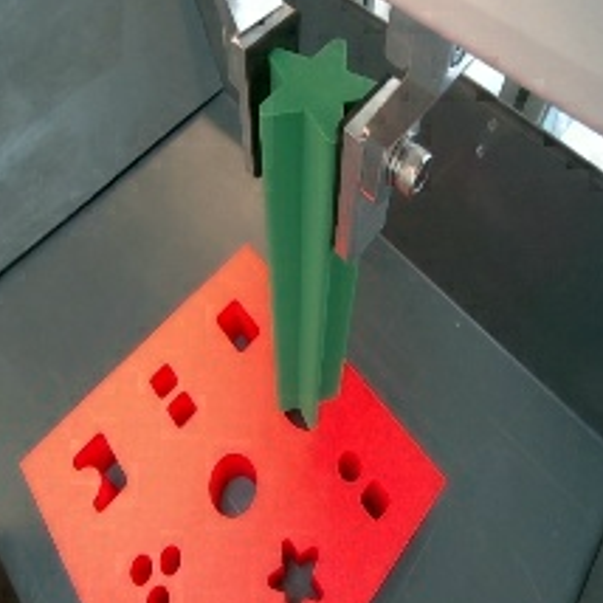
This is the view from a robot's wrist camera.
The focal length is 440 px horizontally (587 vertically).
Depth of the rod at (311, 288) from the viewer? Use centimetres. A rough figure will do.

16 centimetres

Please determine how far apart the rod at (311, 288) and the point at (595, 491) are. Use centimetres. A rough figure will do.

36 centimetres

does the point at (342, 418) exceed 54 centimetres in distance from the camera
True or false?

False

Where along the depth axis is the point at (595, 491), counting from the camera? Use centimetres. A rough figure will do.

38 centimetres

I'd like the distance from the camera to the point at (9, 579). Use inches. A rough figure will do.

13 inches

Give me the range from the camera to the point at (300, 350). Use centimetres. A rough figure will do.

19 centimetres

